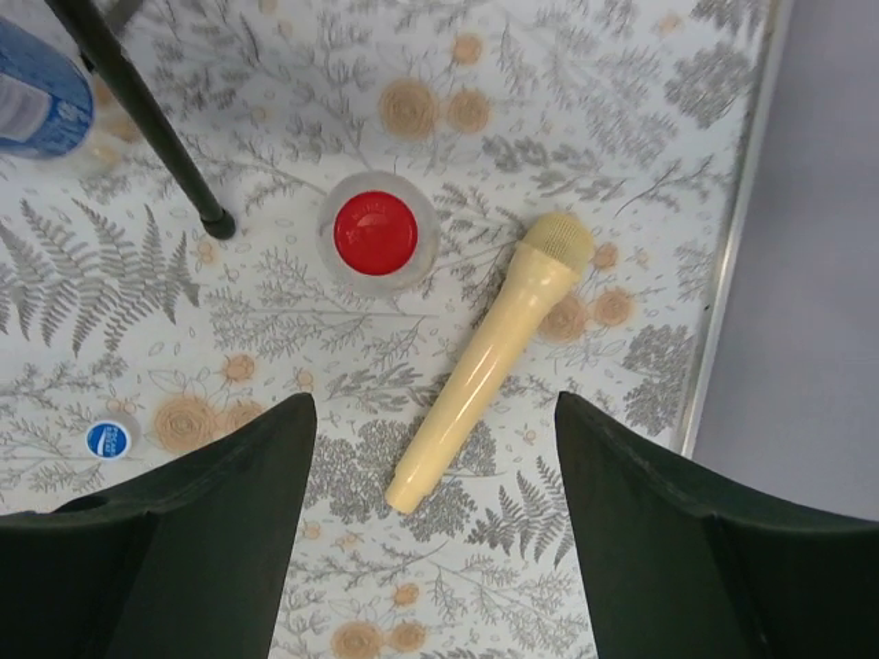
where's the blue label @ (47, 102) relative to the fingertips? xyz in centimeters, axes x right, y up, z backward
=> -16.9, 12.0, -8.2
